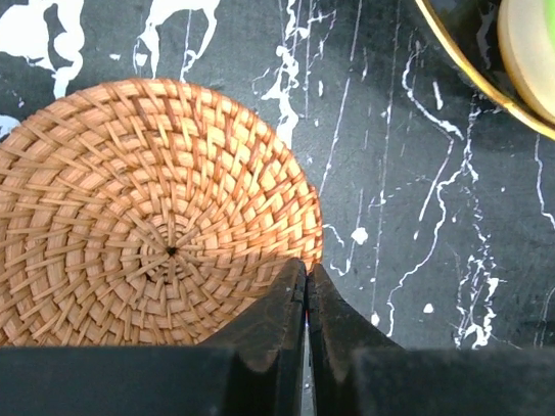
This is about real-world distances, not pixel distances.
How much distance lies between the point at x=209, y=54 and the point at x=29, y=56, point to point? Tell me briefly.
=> Straight-line distance, the point at x=209, y=54 to the point at x=29, y=56: 5.0cm.
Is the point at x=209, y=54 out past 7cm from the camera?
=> yes
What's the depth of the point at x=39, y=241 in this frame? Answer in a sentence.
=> The range from the camera to the point at x=39, y=241 is 12.9cm.
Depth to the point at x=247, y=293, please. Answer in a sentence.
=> Relative to the camera, the point at x=247, y=293 sits at a depth of 15.0cm.
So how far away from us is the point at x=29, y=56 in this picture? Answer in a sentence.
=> The camera sees the point at x=29, y=56 at a depth of 12.8cm.
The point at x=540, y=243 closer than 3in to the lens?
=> no
